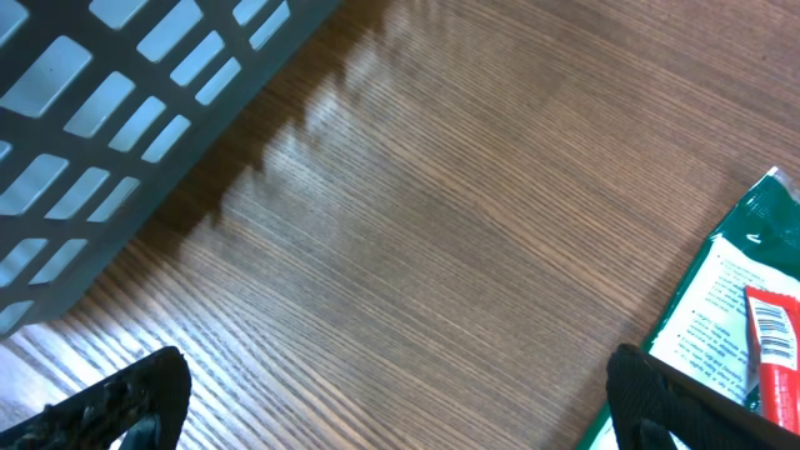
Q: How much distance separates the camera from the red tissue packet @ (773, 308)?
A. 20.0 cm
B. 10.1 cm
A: A
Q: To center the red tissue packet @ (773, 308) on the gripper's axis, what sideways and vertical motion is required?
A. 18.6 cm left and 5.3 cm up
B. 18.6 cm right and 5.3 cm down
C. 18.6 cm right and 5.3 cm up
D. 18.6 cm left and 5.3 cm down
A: B
